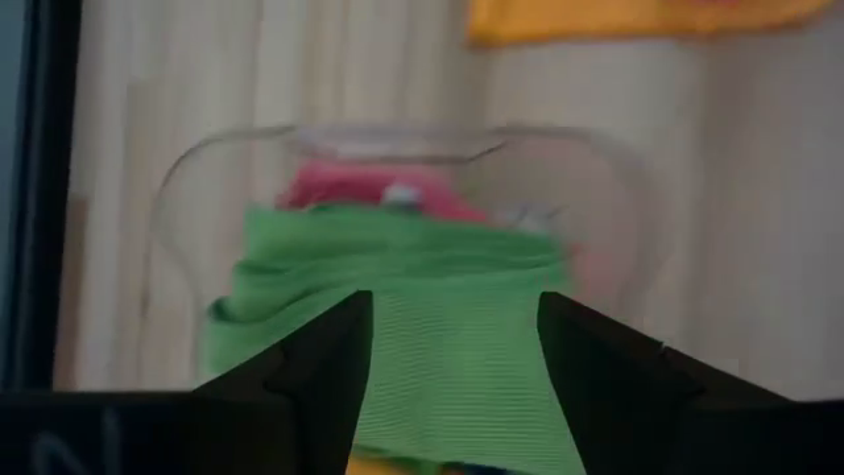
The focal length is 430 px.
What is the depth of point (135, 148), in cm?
26.5
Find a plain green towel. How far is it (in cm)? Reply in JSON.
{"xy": [462, 407], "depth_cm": 15.4}
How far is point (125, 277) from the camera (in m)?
0.266
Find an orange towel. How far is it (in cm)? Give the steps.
Pixel: (508, 21)
Opposite edges: (470, 23), (793, 23)
Size in pixels = 793 − 470 = 323 px
Actual size ≈ 15.8 cm
Depth = focal length × actual size / size in pixels = 430 × 15.8 / 323 = 21.0 cm
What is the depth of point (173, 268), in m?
0.261
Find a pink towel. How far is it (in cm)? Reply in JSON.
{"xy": [330, 182], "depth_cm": 16.3}
